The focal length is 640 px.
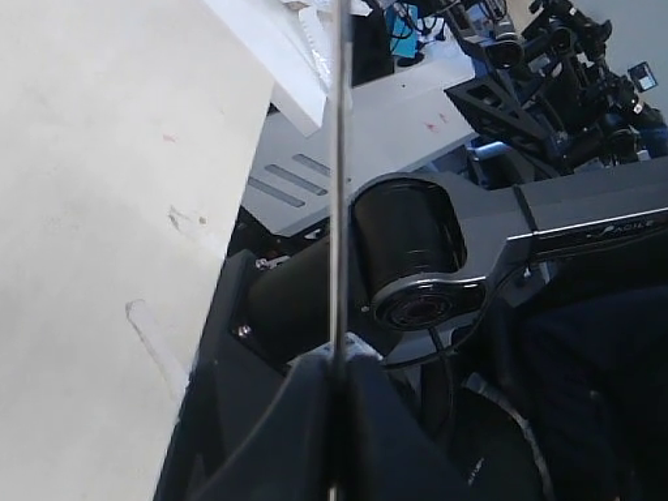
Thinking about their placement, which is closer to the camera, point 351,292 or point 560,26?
point 351,292

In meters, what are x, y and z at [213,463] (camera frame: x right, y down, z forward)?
(-0.077, 0.137, 0.419)

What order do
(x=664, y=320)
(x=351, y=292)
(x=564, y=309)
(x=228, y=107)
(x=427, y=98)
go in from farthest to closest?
(x=427, y=98), (x=564, y=309), (x=664, y=320), (x=228, y=107), (x=351, y=292)

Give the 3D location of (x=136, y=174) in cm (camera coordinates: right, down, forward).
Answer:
(-15.1, -5.8, 48.9)

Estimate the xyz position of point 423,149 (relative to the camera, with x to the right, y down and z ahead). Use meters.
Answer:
(0.232, -0.263, 1.659)

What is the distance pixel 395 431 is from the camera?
8.9cm

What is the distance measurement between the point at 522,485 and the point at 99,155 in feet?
2.87

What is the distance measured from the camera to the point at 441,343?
466 mm

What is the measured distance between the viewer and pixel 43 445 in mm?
332

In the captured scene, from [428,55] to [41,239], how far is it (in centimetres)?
136.8

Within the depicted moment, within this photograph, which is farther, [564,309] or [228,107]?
[564,309]

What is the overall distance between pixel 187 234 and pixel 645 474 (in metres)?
0.94

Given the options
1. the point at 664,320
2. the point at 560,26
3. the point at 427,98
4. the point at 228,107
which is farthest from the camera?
the point at 560,26

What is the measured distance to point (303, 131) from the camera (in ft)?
2.66

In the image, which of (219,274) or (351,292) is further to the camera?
(219,274)

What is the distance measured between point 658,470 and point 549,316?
28.9 centimetres

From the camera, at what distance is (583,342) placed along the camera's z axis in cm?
106.4

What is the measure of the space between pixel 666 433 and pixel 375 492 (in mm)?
1100

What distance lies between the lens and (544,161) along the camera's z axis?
5.397ft

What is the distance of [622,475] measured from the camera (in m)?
1.07

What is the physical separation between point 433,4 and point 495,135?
16.84 inches

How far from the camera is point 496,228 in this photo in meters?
0.41

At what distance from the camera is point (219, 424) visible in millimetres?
429
